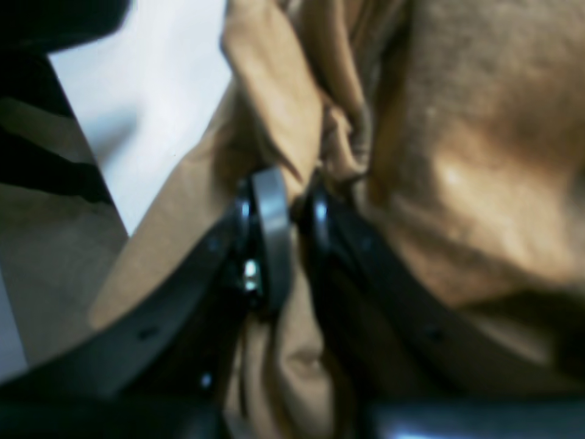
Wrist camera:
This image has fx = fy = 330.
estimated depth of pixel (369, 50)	12.0 centimeters
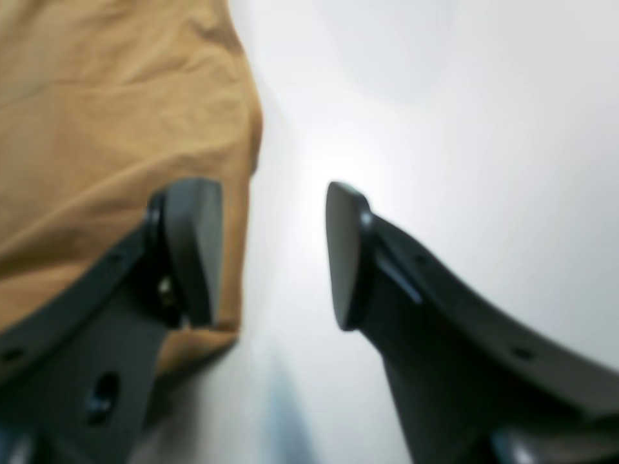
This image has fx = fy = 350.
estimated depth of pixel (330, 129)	22.7 centimeters
